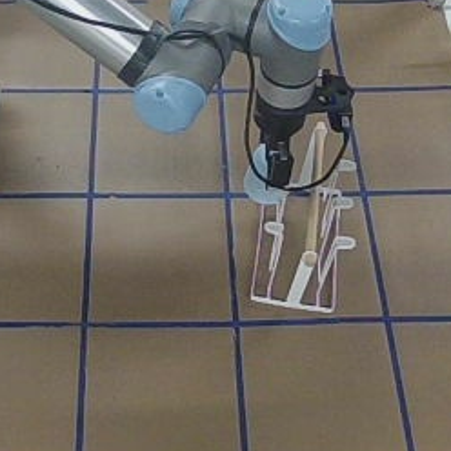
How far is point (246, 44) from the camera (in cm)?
82.1
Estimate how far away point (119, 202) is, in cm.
117.3
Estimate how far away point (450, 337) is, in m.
1.044
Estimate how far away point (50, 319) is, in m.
1.066
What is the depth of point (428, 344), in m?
1.038
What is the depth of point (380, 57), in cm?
133.5
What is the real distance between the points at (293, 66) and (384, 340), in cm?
47.5
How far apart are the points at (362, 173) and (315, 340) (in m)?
0.336
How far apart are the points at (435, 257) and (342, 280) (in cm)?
16.5
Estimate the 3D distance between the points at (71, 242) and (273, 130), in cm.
39.9
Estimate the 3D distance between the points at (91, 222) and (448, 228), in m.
0.607
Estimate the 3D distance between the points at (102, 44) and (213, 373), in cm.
52.9
